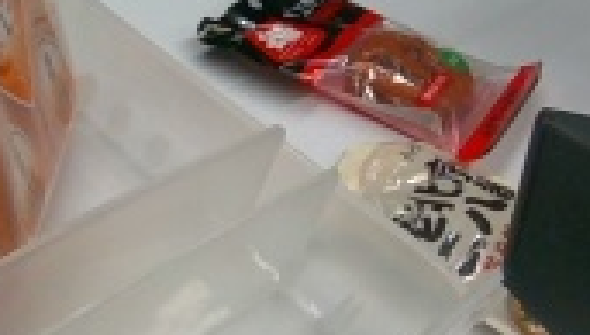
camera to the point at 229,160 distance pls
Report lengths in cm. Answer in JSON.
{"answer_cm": 24.1}

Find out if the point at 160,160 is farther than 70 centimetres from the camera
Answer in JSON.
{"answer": false}

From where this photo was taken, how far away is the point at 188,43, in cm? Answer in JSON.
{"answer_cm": 39.8}

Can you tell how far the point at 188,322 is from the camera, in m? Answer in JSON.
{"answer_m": 0.234}

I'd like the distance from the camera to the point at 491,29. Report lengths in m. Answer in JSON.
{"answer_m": 0.488}

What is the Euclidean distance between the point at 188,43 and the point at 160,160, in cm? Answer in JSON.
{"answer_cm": 11.5}

